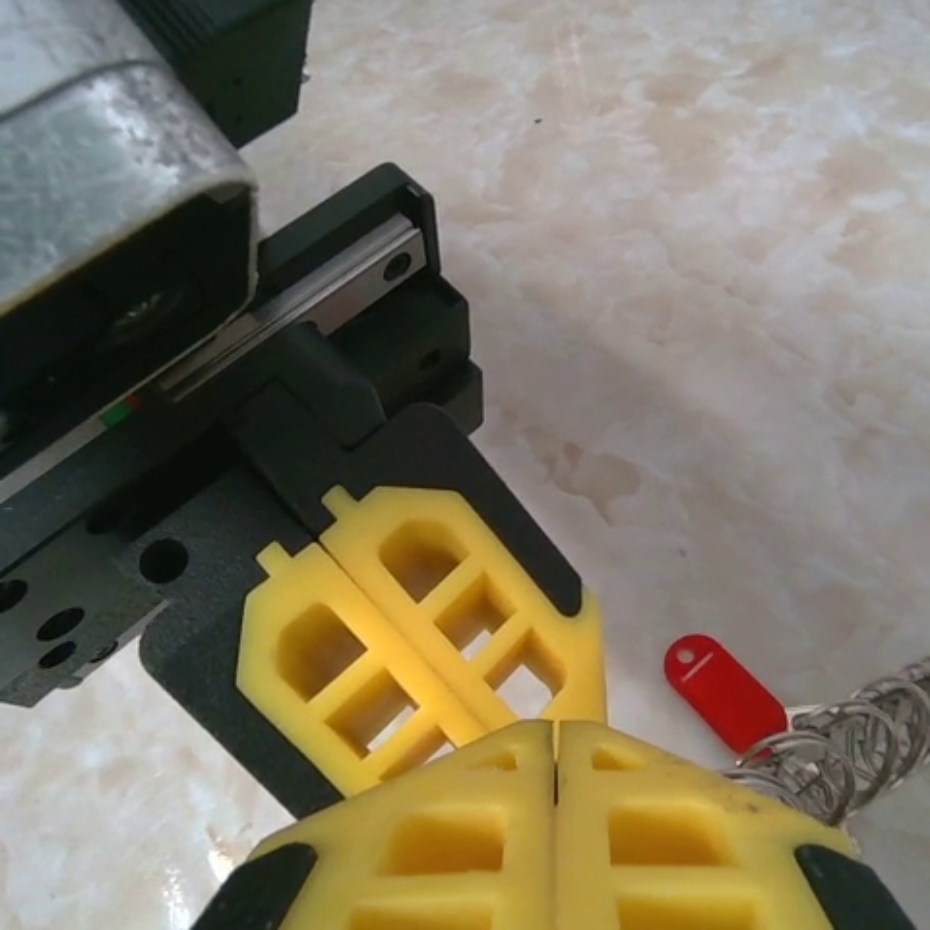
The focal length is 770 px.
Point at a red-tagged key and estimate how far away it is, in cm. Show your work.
Position in the image: (733, 702)
Edge pixels: (699, 716), (744, 671)
Apparent size = √((744 − 699)² + (716 − 671)²) = 64 px
Physical size ≈ 2.1 cm
Distance from the camera = focal length × physical size / apparent size = 770 × 2.1 / 64 = 25.3 cm
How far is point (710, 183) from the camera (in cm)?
40.4
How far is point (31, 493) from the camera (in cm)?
10.1
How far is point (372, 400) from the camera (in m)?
0.111
